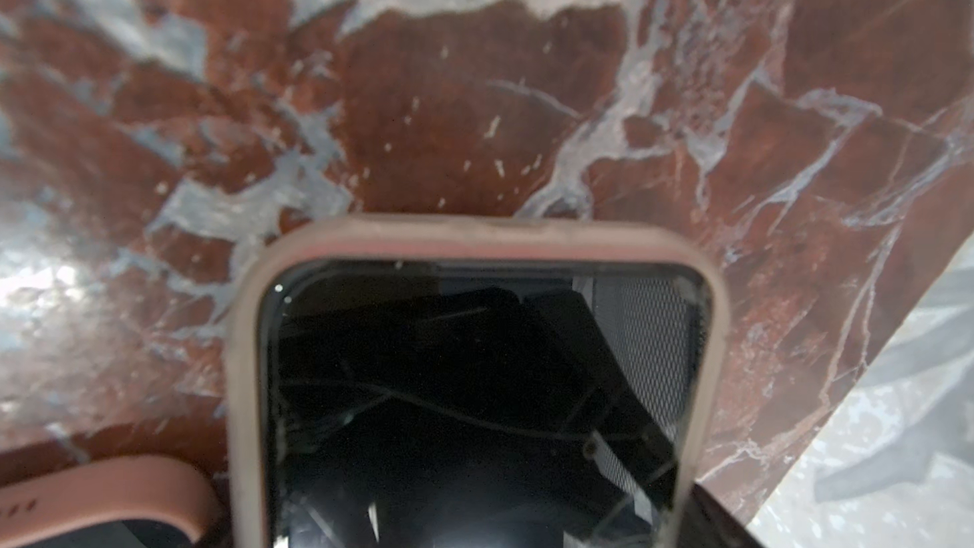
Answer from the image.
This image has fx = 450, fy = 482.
Could you tell me the side and height adjustment to line the gripper up with the pink-cased phone seen at column 132, row 488 in m? Just the number. Count right and down as positive.
[-0.056, -0.021]
